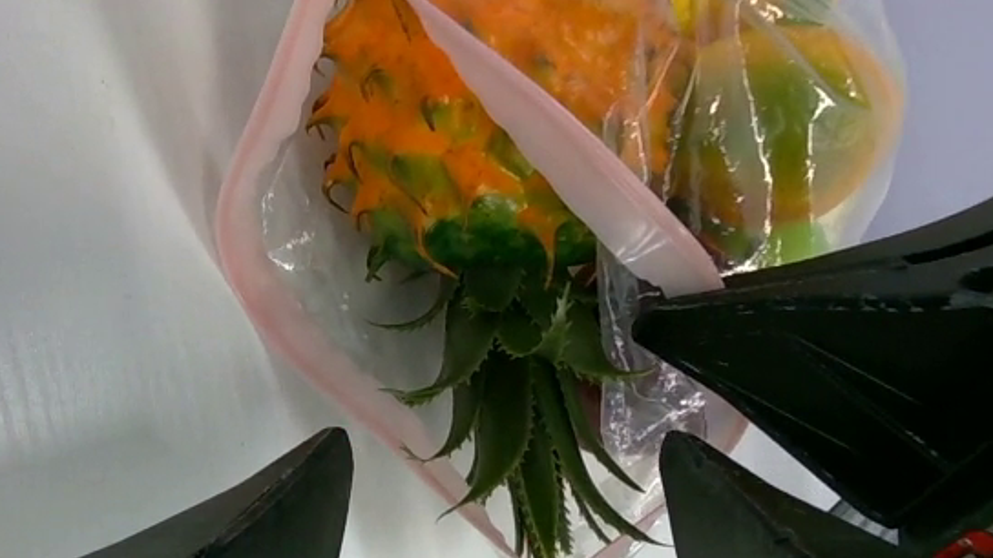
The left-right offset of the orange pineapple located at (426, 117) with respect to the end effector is 2.1 cm to the left.
